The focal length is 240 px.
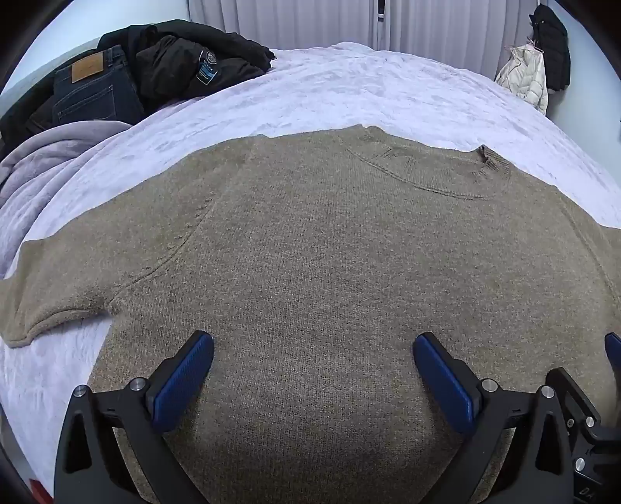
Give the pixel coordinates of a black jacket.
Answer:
(186, 54)

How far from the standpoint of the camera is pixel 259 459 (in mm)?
69

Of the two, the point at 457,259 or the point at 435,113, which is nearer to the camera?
the point at 457,259

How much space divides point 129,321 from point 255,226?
91mm

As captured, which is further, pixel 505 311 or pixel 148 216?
pixel 148 216

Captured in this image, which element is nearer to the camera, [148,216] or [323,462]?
[323,462]

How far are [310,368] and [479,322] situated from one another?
87 mm

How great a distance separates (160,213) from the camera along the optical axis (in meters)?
0.144

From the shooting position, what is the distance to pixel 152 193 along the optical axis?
6.32 inches

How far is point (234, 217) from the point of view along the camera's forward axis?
138mm

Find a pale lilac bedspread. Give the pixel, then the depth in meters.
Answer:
(349, 92), 0.294 meters

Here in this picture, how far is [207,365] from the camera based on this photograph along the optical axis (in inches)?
3.51

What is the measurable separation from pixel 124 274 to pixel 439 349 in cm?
17.1

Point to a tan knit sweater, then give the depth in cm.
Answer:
(310, 240), 12.8 cm

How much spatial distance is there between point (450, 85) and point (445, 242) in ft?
1.916

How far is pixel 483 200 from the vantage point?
147mm

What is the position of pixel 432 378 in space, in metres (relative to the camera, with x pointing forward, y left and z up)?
(0.080, -0.048, -0.045)

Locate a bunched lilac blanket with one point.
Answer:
[51,154]

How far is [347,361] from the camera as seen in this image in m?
0.093

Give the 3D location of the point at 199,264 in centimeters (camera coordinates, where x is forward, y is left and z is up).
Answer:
(11.9, 6.1, 0.0)

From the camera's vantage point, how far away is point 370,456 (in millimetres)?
69
